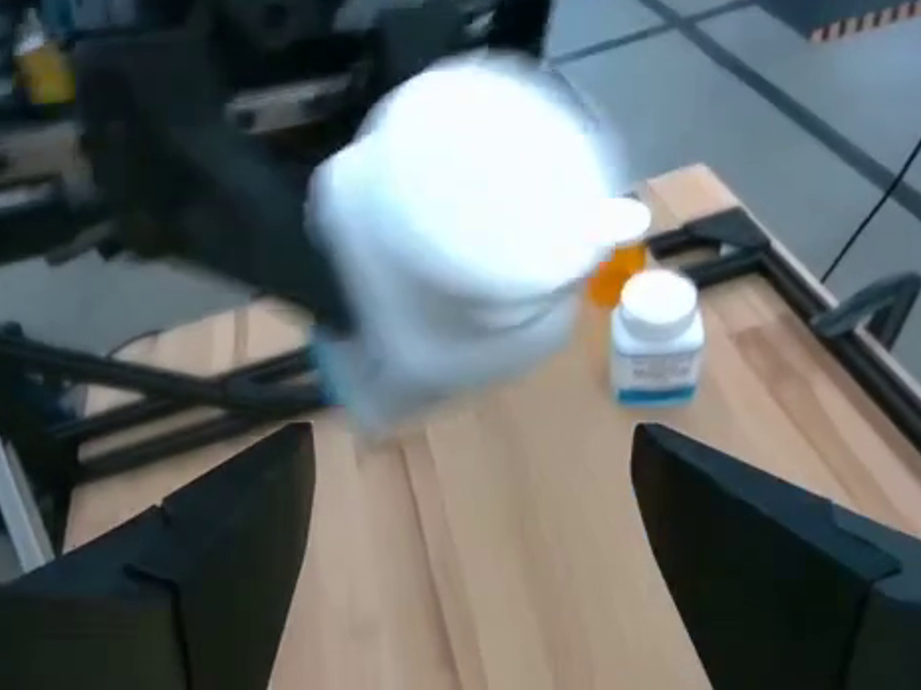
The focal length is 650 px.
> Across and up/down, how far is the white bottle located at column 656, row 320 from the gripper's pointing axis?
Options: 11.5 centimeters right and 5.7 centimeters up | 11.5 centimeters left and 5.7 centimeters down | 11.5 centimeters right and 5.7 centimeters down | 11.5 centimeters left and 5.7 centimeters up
11.5 centimeters right and 5.7 centimeters down
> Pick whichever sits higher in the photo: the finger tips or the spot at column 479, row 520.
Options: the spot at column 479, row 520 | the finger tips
the finger tips
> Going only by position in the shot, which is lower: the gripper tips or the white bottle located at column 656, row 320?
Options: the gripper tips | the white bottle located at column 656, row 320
the gripper tips
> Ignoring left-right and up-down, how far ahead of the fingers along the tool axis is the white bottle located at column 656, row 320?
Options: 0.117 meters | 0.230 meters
0.230 meters
